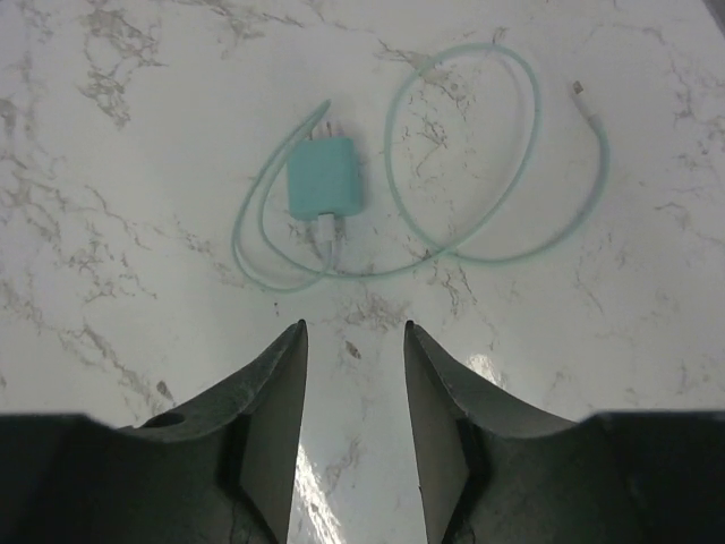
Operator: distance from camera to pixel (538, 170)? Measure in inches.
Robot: Roughly 10.5in.
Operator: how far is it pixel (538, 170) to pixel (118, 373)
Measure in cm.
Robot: Looks like 30.1cm.
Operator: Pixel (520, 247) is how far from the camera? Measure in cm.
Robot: Roughly 26.6cm.
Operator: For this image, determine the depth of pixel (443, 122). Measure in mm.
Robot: 278mm or so.
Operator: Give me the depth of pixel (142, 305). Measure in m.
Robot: The camera is 0.296m from pixel (142, 305).
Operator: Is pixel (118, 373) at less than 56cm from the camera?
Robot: Yes.
